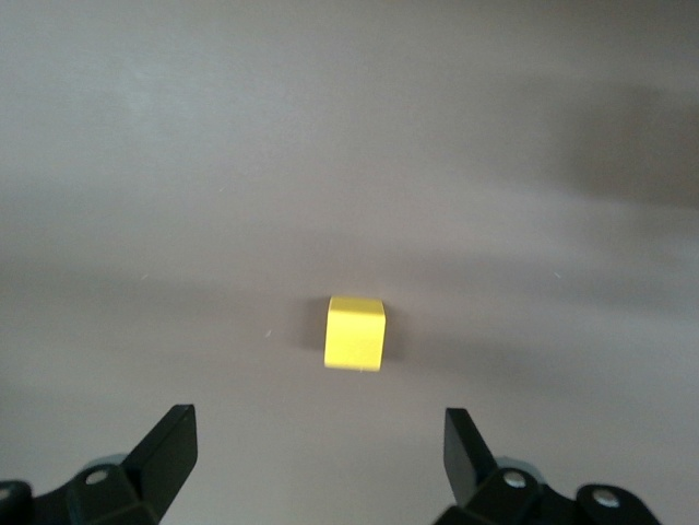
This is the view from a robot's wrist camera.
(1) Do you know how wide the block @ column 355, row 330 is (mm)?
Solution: 49
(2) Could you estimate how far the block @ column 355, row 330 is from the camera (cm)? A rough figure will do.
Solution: 37
